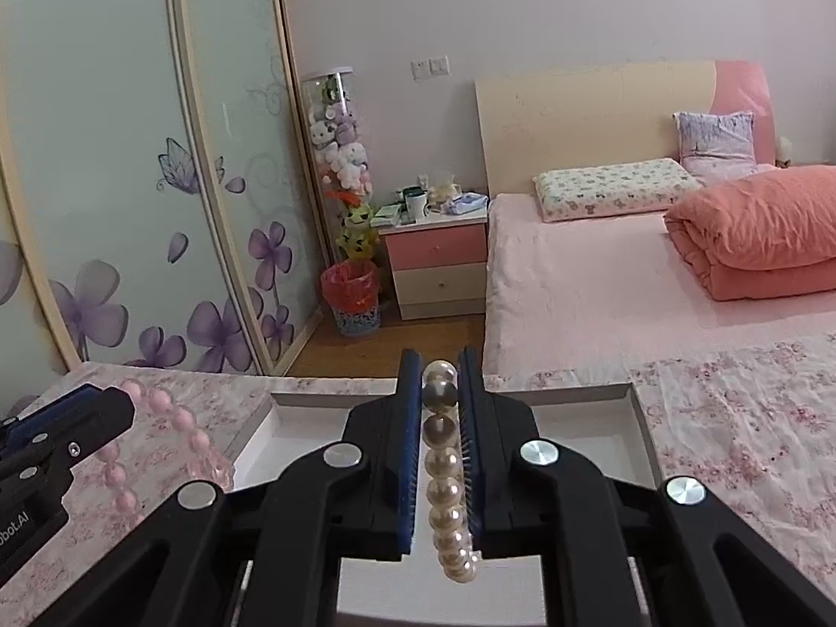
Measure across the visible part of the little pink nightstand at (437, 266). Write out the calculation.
Actual size ≈ 47.7 cm
Edges: (432, 213), (442, 316)
Size in pixels = √((442 - 432)² + (316 - 213)²) = 103 px
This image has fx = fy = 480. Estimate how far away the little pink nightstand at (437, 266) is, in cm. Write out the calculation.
Depth = focal length × actual size / size in pixels = 480 × 47.7 / 103 = 222.3 cm
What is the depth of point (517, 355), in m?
1.03
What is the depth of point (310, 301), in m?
2.25
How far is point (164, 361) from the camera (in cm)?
123.0
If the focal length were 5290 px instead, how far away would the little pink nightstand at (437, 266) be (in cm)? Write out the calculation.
Depth = focal length × actual size / size in pixels = 5290 × 47.7 / 103 = 2449.8 cm
